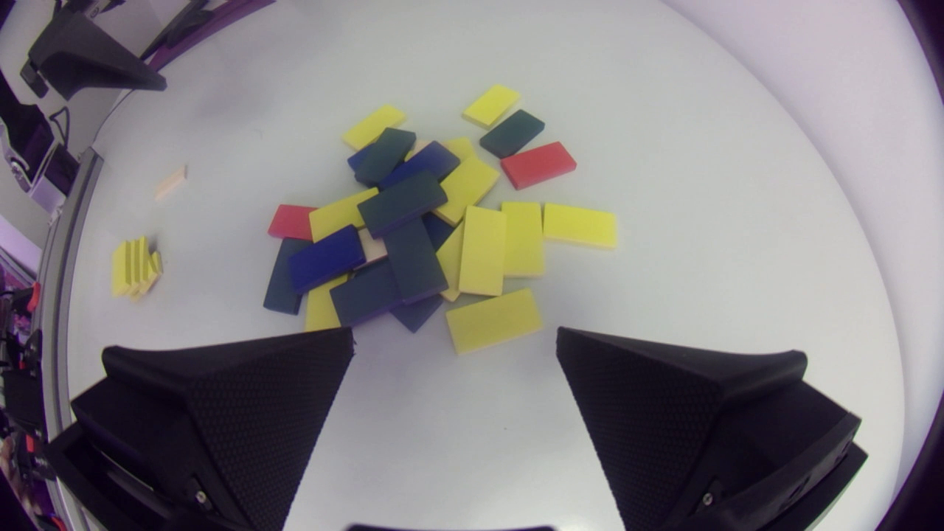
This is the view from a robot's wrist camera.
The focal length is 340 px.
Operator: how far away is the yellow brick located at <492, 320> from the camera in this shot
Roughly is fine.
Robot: 15 centimeters
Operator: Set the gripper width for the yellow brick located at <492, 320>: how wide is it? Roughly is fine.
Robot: 2 centimeters
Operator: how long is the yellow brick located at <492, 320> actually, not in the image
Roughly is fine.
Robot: 4 centimeters
